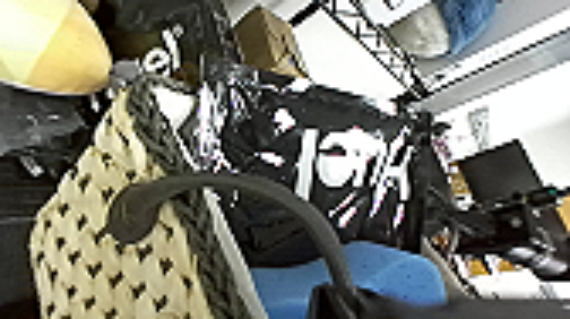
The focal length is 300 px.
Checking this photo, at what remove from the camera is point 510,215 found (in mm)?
377

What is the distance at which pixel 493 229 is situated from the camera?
383 millimetres

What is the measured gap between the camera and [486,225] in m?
0.38

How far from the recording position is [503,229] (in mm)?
378

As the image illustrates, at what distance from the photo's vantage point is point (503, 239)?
375 mm

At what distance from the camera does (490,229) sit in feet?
1.26

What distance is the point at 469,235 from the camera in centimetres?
39.6

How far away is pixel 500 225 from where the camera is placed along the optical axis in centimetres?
38.2
